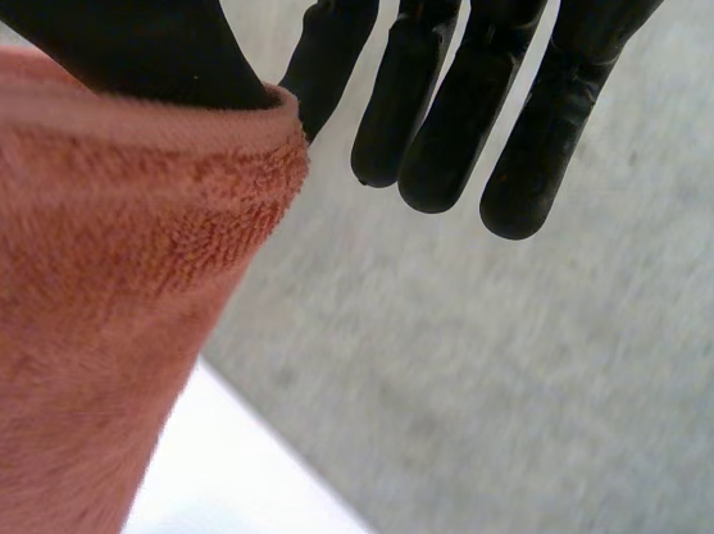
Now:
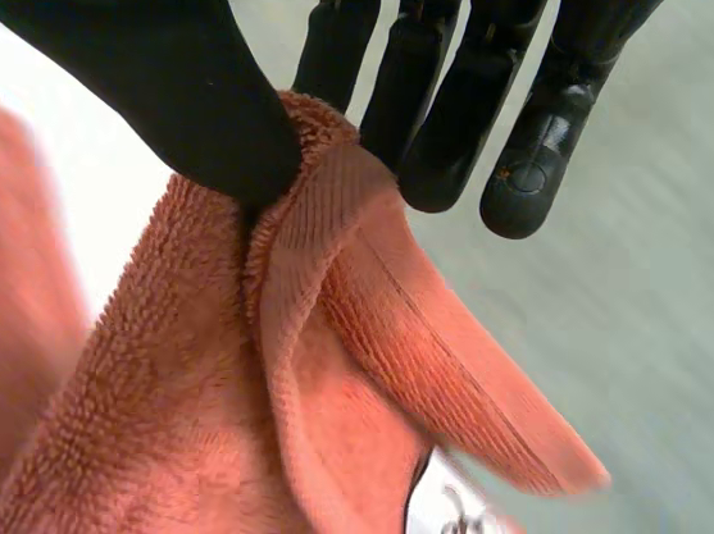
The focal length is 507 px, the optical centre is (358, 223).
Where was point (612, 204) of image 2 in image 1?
[358, 218]
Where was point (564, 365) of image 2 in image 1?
[355, 352]
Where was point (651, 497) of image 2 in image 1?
[436, 431]
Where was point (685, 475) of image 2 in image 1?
[453, 407]
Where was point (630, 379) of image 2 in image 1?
[402, 349]
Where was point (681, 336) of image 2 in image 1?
[427, 305]
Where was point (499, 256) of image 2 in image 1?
[288, 280]
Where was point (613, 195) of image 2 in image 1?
[358, 211]
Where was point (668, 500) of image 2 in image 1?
[447, 429]
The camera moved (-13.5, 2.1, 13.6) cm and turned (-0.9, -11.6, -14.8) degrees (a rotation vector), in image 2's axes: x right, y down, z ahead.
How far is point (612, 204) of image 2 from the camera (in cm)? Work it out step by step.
In image 1: (358, 218)
Lens distortion: small
With the camera's turn undone = (358, 218) rotated by (0.9, 11.6, 14.8) degrees = (463, 223)
Parallax in x = 463 − 612 = -149 px
Pixels from centre = 463 − 358 = 105 px
Depth = (focal length × move right − pixels from centre × move ahead) ÷ parallax = (507 × (-13.5) − 105 × 13.6) ÷ (-149) = (-6844.5 − 1428) ÷ (-149) = -8272.5 ÷ (-149) = 55.5 cm
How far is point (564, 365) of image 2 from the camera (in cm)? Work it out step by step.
In image 1: (355, 352)
Lens distortion: small
With the camera's turn undone = (355, 352) rotated by (0.9, 11.6, 14.8) degrees = (425, 353)
Parallax in x = 425 − 564 = -139 px
Pixels from centre = 425 − 358 = 67 px
Depth = (focal length × move right − pixels from centre × move ahead) ÷ parallax = (507 × (-13.5) − 67 × 13.6) ÷ (-139) = (-6844.5 − 911.2) ÷ (-139) = -7755.7 ÷ (-139) = 55.8 cm
